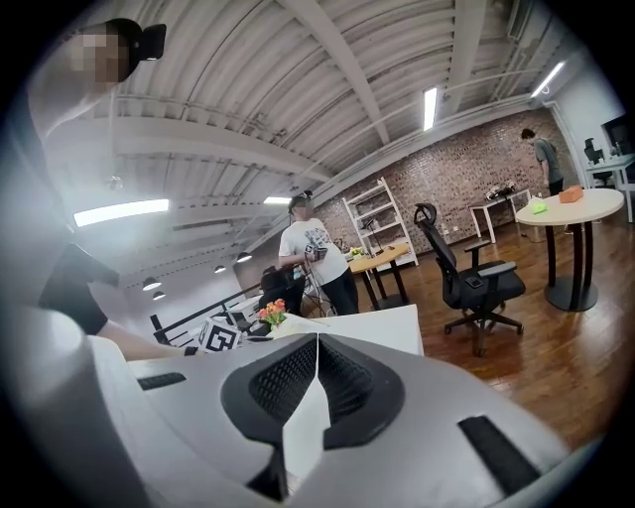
The depth of the surface at (225, 197) is 2.78 m.
Measured point to point, the surface at (227, 168) and the surface at (226, 265) are 3.87 m apart.
Along the camera's viewing axis, the surface at (227, 168) is 2.05 m out.
Measured from the camera, the surface at (186, 308) is 3.61 m away.
As the crow flies, the surface at (317, 252) to the surface at (186, 308) is 5.04 m.
The surface at (214, 254) is more remote from the camera than the surface at (418, 183) by 1.65 m.
